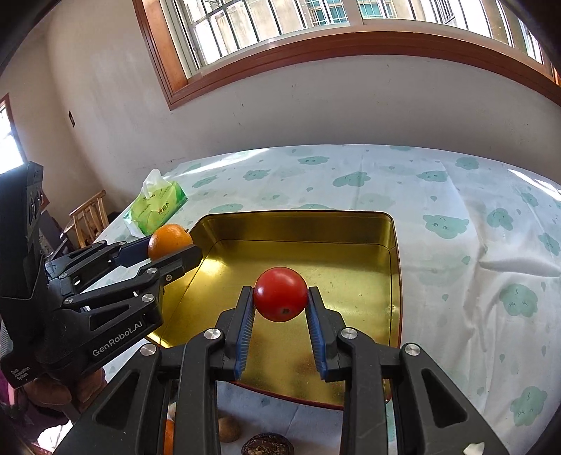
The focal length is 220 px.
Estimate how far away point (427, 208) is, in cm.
24.8
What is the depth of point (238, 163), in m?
0.526
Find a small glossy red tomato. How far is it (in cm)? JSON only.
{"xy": [279, 291], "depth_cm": 10.6}
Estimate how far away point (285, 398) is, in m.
0.109
